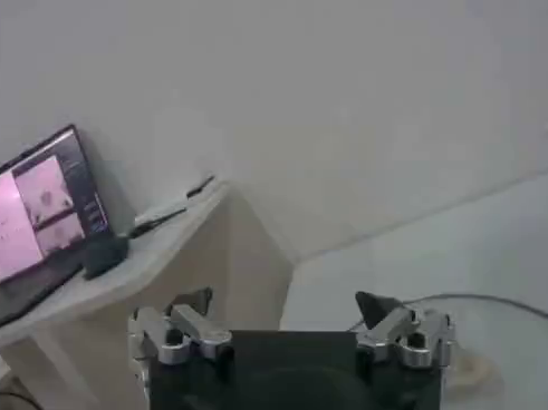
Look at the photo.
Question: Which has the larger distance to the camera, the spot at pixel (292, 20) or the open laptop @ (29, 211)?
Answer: the open laptop @ (29, 211)

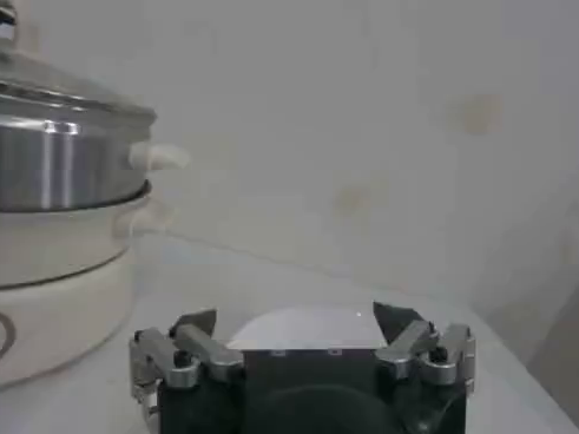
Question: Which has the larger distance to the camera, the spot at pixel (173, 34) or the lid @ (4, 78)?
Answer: the spot at pixel (173, 34)

